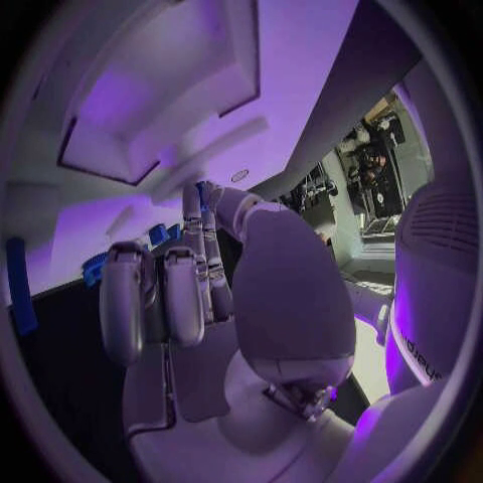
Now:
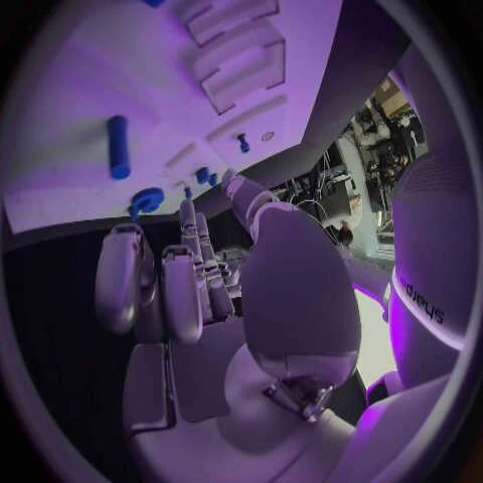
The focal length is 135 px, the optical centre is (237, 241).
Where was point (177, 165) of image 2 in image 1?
[123, 231]
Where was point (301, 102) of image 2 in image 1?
[288, 125]
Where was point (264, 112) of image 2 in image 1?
[230, 148]
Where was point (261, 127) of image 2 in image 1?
[229, 167]
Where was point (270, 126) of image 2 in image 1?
[242, 163]
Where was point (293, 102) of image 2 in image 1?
[276, 126]
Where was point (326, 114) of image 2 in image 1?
[318, 135]
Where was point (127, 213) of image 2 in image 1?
[86, 274]
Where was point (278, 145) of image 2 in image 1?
[256, 179]
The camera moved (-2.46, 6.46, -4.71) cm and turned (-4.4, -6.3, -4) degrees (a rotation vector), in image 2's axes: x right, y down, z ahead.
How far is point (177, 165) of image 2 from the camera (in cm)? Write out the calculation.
Match in image 1: (123, 231)
Lens distortion: too large to triangulate
Estimated depth ≈ 18.3 cm
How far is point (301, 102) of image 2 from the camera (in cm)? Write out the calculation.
Match in image 1: (288, 125)
Lens distortion: too large to triangulate
Estimated depth ≈ 13.7 cm
